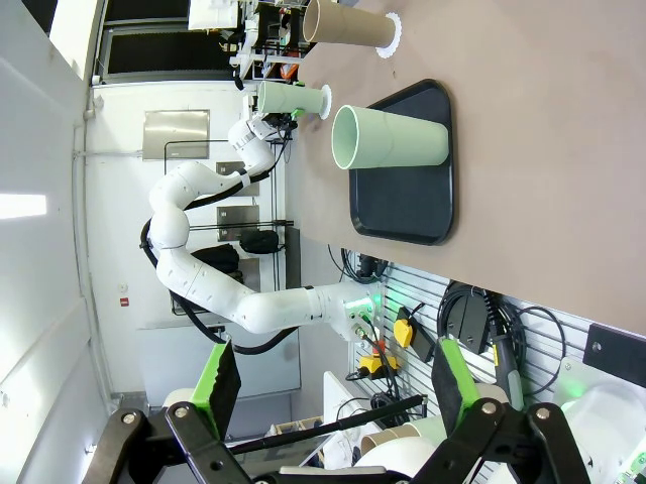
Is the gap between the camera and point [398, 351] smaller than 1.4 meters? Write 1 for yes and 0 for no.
1
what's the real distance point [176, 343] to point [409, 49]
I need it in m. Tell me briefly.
Approximately 3.992 meters.
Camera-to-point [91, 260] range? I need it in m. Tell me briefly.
Estimated at 3.821 meters.
